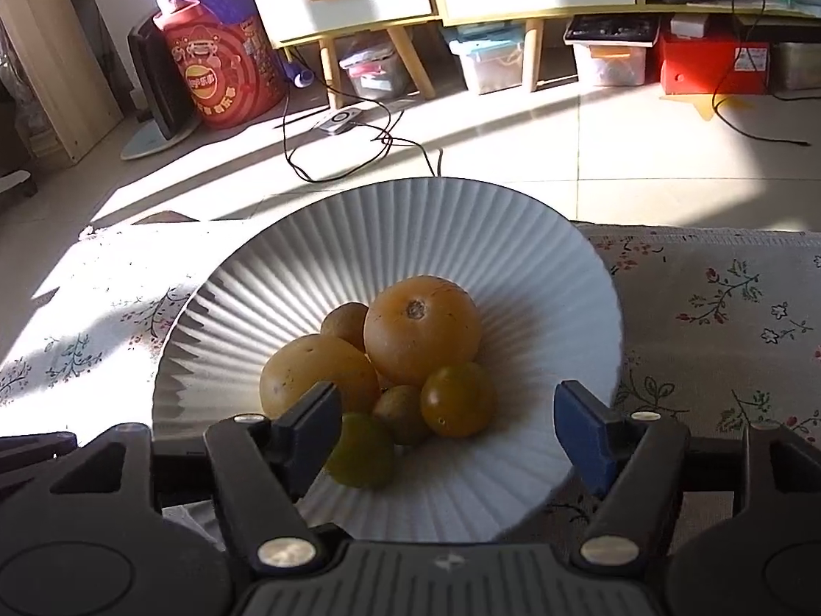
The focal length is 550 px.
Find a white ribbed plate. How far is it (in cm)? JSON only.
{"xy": [548, 266], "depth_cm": 24.3}
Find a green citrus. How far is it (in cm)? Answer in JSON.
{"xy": [362, 454], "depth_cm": 18.7}
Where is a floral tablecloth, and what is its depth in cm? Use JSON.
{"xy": [820, 325], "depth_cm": 22.0}
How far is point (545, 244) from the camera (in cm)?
25.0
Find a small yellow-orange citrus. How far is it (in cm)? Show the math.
Location: (457, 399)
Opposite edges: (420, 413), (495, 390)
Size in the image = sqrt((495 - 420)**2 + (413 - 390)**2) = 78 px
Physical size ~ 2.9 cm
Depth = focal length * physical size / size in the image = 550 * 2.9 / 78 = 20.4 cm
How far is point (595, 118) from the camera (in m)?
0.984
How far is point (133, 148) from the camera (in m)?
1.355
